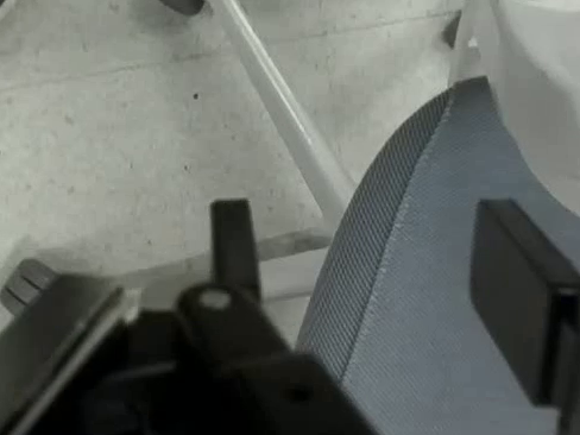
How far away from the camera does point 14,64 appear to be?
2.942 ft

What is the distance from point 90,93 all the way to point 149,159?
0.099 m

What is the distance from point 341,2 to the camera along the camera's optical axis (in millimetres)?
1023

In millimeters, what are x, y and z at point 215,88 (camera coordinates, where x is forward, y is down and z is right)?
(983, -148, -86)

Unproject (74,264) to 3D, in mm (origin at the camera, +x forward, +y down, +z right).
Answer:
(954, 52, -240)

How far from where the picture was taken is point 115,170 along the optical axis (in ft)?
3.134

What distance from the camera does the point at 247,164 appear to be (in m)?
1.012

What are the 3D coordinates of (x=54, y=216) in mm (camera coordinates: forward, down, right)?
(937, -1, -258)

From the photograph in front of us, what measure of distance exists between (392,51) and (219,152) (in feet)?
0.815

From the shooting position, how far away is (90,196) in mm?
950

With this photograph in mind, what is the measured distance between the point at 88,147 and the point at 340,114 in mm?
303

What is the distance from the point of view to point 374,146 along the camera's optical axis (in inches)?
42.08

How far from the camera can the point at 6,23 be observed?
0.887 m

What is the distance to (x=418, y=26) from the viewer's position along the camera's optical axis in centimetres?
106.5

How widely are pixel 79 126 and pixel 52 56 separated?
0.264 feet

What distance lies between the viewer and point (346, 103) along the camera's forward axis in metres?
1.046
